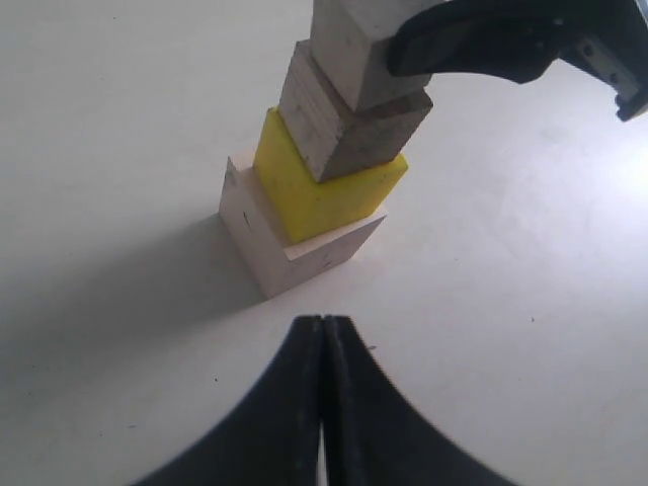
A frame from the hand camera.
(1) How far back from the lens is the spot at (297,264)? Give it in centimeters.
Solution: 31.7 cm
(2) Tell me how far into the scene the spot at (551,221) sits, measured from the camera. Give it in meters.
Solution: 0.469 m
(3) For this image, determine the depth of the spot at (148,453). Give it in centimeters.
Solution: 30.2 cm
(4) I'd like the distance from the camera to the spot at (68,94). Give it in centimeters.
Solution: 40.7 cm
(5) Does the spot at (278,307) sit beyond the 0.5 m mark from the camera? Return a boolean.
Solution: False
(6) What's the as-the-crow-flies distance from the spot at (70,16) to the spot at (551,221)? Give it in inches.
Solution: 18.6 in
